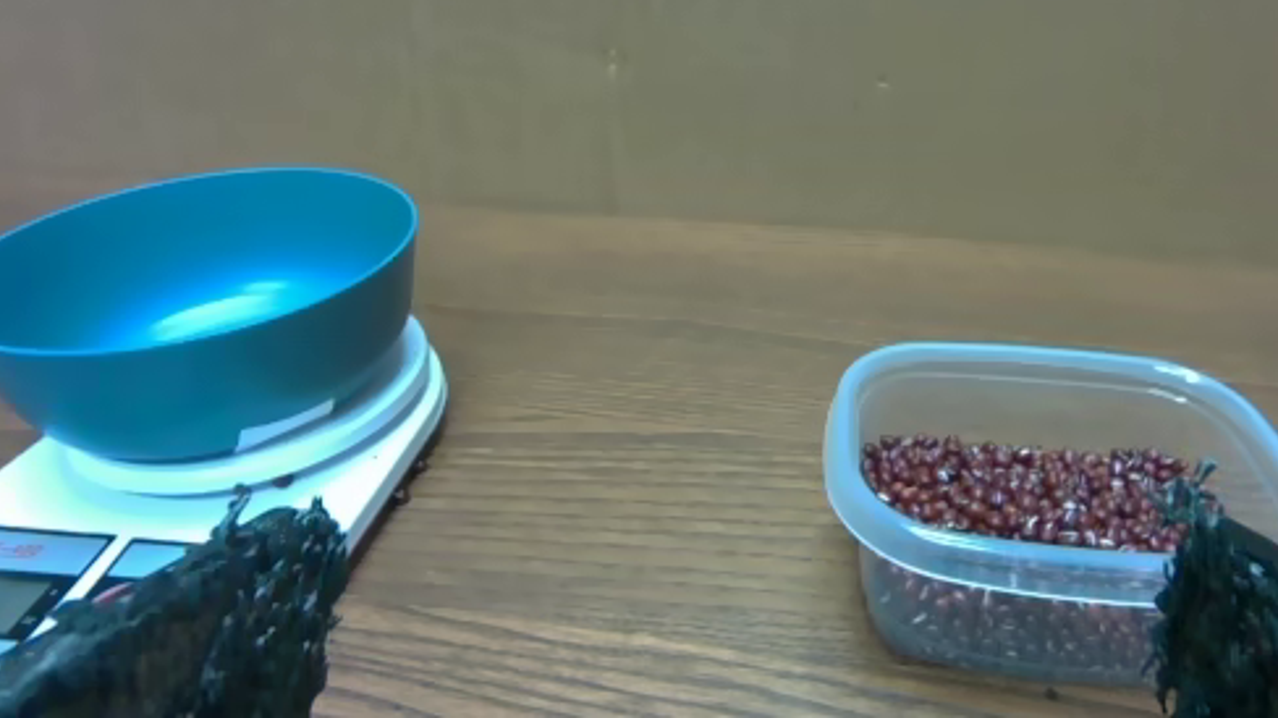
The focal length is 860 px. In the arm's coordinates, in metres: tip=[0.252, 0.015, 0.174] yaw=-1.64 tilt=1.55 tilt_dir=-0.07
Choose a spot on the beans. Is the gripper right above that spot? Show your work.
Beans: pixel (1033, 483)
Spot straight below the gripper: below the picture
Error right in the picture ≈ 0.106 m
Error up in the picture ≈ 0.178 m
Picture right, in the arm's axes = (cos(yaw), sin(yaw)) = (cos(-1.64), sin(-1.64)) = (-0.069, -0.998)
Picture up, in the arm's axes = (-sin(yaw), cos(yaw)) = (0.998, -0.069)
Move = error right * picture right + error up * picture up = 0.106 * (-0.069, -0.998) + 0.178 * (0.998, -0.069) = (0.170, -0.118) m
Target = tip + move = (0.252, 0.015) + (0.170, -0.118) = (0.422, -0.103) m
Length of the move = sqrt(0.170^2 + (-0.118)^2) = 0.207 m
Lined up (within 0.02 m)? 0.207 >= 0.02, so no
